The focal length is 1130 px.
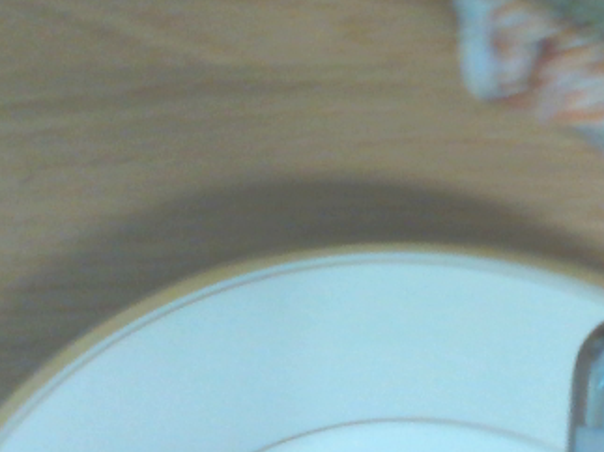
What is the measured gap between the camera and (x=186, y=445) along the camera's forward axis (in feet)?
0.892

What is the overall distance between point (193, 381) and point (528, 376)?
0.079 metres

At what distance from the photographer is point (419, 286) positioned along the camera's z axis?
0.264 meters

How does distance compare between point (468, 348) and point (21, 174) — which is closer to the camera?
point (468, 348)

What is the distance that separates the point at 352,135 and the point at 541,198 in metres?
0.052

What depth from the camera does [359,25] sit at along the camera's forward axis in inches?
11.78

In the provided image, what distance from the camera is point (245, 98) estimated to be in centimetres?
30.0

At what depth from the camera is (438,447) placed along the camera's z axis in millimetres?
270

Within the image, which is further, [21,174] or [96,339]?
[21,174]

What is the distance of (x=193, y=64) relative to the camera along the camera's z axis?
0.303m

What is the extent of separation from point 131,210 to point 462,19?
9.9 cm

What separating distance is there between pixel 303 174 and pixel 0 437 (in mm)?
98

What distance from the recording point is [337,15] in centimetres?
30.0

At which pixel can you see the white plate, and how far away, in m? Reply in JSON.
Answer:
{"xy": [244, 361], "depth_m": 0.270}

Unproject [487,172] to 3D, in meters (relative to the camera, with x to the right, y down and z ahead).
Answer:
(0.048, -0.014, 0.291)

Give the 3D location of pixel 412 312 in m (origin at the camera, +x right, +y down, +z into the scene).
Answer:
(0.026, 0.021, 0.265)

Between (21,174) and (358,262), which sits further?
(21,174)

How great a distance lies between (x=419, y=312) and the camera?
265mm
